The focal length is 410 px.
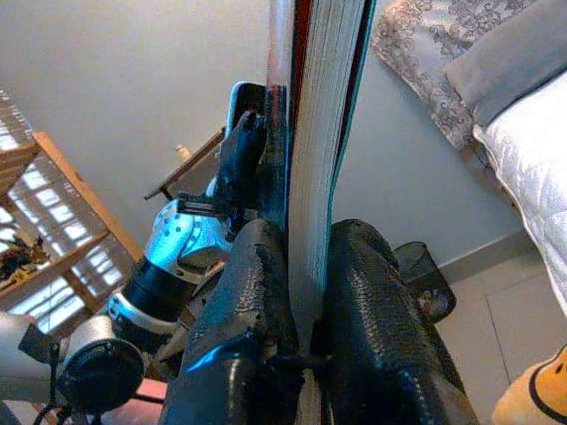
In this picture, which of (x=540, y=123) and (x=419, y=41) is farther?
(x=419, y=41)

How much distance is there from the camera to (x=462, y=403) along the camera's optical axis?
0.188 ft

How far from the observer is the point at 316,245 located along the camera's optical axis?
71 millimetres

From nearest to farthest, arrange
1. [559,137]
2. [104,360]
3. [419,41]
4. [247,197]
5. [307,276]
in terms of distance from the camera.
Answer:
1. [307,276]
2. [247,197]
3. [104,360]
4. [559,137]
5. [419,41]

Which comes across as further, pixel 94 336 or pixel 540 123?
pixel 540 123

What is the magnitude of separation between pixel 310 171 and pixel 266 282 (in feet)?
0.064

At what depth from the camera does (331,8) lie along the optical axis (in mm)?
62

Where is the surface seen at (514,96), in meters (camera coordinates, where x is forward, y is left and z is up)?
(1.087, -0.617, 0.311)

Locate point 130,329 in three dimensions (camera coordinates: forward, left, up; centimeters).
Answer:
(34.5, 13.3, -10.2)

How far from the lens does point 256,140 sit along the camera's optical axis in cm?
22.1

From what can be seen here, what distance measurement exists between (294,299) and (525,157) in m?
0.954

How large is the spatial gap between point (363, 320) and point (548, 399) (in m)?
0.353

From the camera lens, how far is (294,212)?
0.226ft

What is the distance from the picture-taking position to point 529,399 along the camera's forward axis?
0.340m

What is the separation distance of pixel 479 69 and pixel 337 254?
1.291m

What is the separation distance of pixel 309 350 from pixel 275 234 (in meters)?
0.023

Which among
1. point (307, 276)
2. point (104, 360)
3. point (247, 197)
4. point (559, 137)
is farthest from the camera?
point (559, 137)

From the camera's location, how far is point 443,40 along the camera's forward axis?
1.277m

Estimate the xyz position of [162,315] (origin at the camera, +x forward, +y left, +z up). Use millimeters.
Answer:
(352, 107, -91)

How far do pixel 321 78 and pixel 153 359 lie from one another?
0.357 m

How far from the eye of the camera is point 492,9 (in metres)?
1.191

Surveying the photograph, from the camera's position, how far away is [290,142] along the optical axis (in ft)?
0.218

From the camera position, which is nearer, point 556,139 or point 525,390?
point 525,390
